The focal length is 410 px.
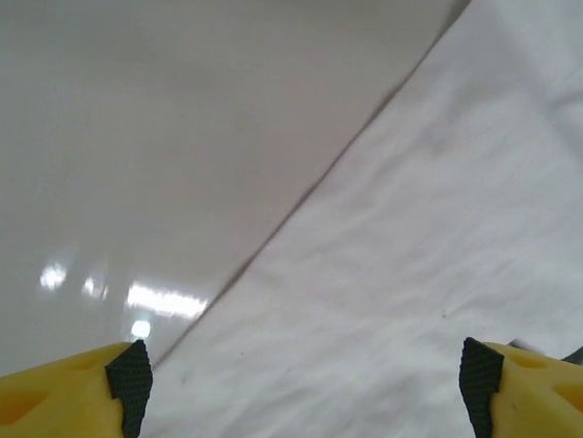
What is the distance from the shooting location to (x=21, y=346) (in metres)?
0.199

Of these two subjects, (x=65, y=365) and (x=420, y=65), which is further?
(x=420, y=65)

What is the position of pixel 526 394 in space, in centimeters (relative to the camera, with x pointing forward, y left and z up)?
(6.8, -3.9, -2.9)

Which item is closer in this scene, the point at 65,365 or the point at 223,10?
the point at 65,365

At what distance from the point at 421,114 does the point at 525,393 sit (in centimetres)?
16.1

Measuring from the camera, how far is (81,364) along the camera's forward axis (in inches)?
3.18

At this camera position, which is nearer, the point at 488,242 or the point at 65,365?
the point at 65,365

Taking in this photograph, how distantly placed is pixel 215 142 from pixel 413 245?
0.391ft

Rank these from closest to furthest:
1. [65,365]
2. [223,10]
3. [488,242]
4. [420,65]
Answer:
1. [65,365]
2. [223,10]
3. [420,65]
4. [488,242]

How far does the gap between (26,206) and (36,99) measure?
0.154ft

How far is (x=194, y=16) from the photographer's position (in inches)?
6.75

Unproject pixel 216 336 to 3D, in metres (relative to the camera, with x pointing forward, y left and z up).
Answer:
(0.217, 0.039, -0.062)

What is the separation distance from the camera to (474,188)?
22.2cm

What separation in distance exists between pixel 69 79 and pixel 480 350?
0.179m

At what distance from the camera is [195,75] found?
17.8cm

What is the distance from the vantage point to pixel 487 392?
0.269 feet

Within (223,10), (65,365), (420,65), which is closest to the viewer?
(65,365)

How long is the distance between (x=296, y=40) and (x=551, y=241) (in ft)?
0.627

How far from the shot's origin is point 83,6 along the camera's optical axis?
0.535ft

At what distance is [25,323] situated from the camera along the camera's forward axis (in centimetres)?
19.6

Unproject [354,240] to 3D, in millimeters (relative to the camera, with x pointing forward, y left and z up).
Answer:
(217, -34, -11)

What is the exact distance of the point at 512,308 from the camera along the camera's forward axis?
252 millimetres

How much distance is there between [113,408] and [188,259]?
0.123 meters
